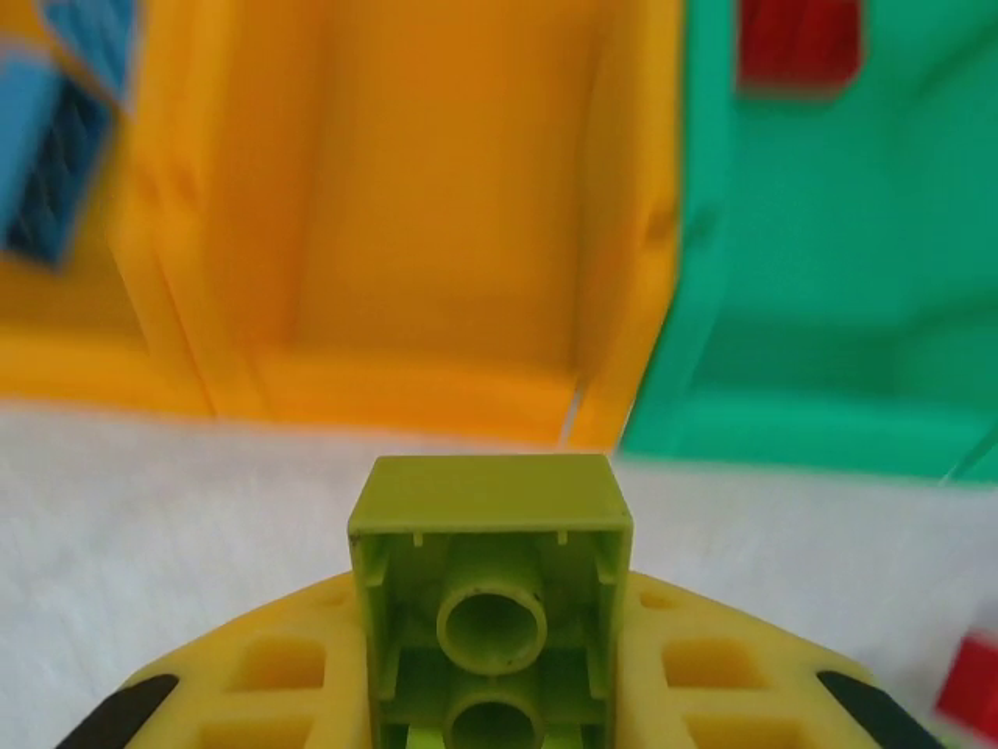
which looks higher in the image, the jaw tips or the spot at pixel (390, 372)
the spot at pixel (390, 372)
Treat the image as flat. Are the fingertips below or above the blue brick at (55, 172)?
below
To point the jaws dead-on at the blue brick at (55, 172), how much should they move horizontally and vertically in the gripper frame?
left by 0.145 meters; up by 0.045 meters
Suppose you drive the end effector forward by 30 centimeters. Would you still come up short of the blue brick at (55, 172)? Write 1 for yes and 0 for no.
0
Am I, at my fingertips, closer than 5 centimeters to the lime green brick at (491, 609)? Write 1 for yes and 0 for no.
1
